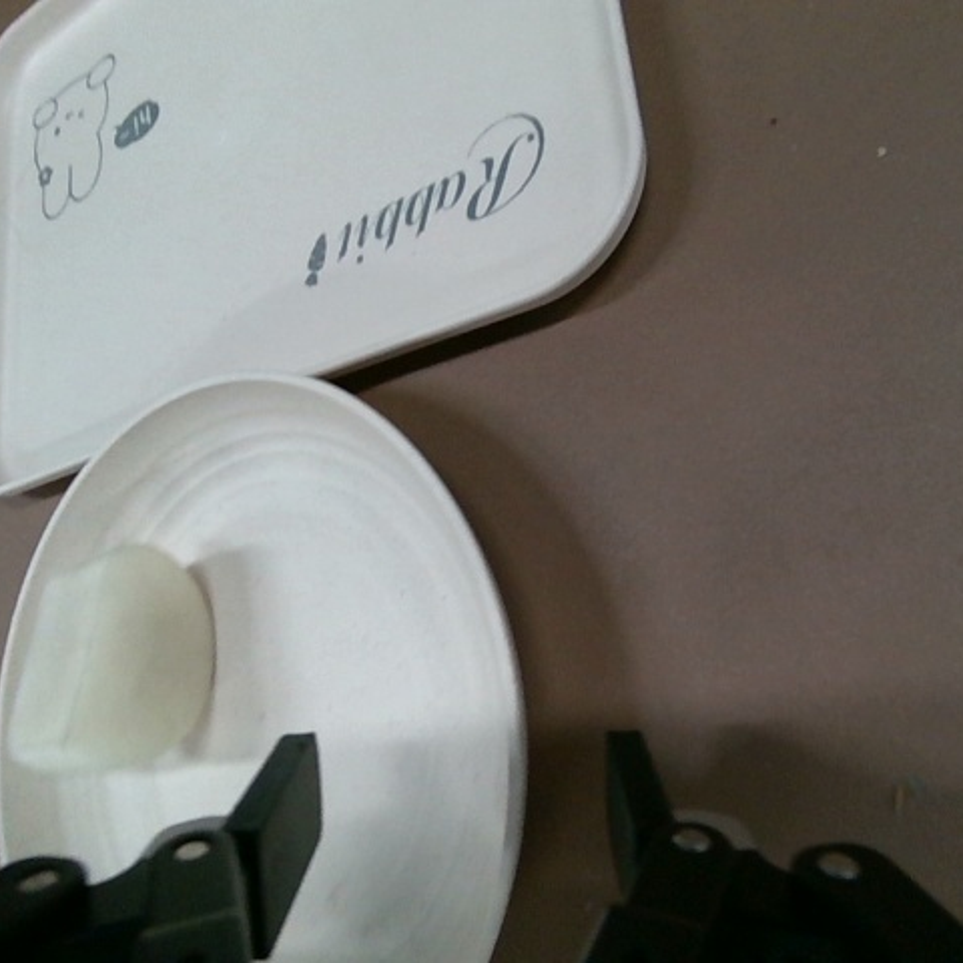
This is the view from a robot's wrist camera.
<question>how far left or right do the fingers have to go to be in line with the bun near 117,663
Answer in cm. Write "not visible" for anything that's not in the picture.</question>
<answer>left by 10</answer>
